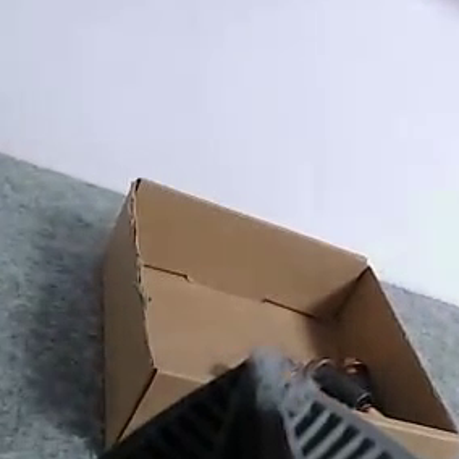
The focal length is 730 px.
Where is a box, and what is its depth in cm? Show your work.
Pixel: (207, 285)
Edge pixels: (103, 310), (402, 327)
Size in the image = sqrt((402 - 103)**2 + (327 - 310)**2) = 299 px
Physical size ~ 16.2 cm
Distance = focal length * physical size / size in the image = 730 * 16.2 / 299 = 39.6 cm
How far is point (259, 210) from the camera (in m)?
0.510
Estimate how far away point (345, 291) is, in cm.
45.2
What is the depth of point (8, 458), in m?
0.264
